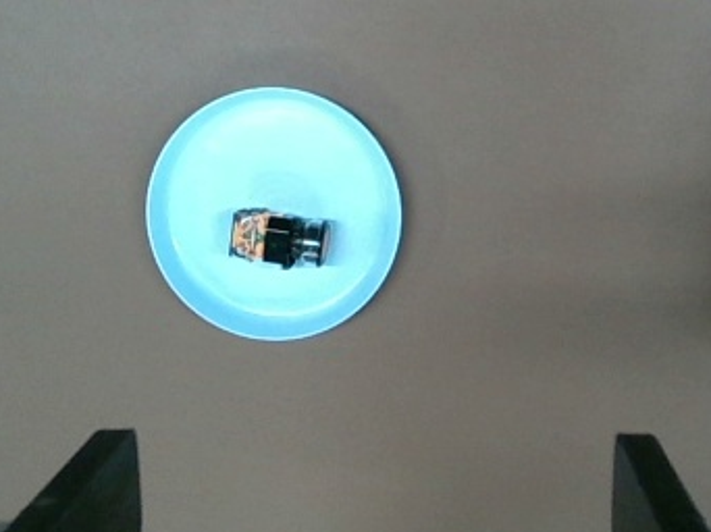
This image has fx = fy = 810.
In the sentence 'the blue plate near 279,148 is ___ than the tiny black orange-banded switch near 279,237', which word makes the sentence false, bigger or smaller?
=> smaller
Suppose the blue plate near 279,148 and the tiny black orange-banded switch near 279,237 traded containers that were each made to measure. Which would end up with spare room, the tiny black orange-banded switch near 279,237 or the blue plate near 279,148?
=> the tiny black orange-banded switch
